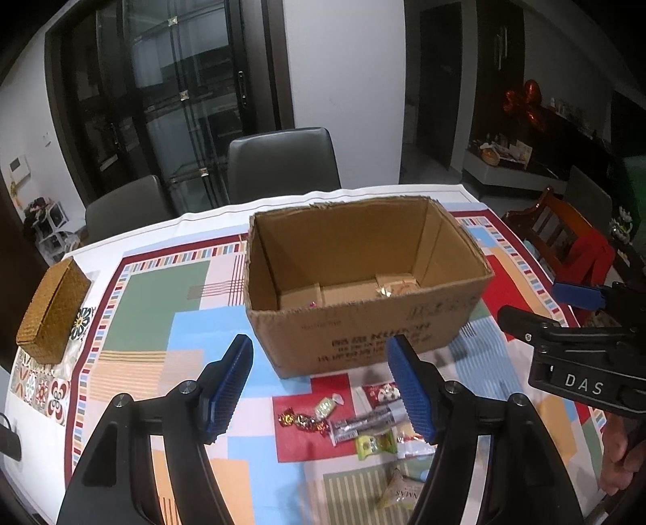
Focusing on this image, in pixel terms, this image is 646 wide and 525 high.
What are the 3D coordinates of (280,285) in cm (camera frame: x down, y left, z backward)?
(1.7, 5.9, -36.8)

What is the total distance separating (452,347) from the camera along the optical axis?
0.978 feet

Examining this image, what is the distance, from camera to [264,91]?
1.012 m

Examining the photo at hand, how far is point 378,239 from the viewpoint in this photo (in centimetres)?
33.1

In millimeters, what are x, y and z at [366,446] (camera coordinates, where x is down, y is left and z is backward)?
(188, -51, -221)

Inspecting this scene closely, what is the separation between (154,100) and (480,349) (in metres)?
1.704

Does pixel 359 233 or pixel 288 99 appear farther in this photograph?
pixel 288 99

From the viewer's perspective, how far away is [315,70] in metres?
0.890

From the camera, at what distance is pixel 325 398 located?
0.264m

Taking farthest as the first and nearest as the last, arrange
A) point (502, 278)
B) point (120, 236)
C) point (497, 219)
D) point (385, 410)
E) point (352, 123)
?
1. point (352, 123)
2. point (120, 236)
3. point (497, 219)
4. point (502, 278)
5. point (385, 410)

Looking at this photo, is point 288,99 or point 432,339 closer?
point 432,339

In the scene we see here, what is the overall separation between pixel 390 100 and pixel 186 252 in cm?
121.1

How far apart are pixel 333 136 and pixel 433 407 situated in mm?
1339

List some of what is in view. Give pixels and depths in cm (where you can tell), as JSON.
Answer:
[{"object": "woven basket", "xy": [53, 311]}, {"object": "tabletop", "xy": [137, 291], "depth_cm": 41.6}]

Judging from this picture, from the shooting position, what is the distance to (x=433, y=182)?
2.188 meters

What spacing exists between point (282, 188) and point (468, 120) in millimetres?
2231

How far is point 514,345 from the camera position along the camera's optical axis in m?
0.284

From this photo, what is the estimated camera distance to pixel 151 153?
1.127 metres
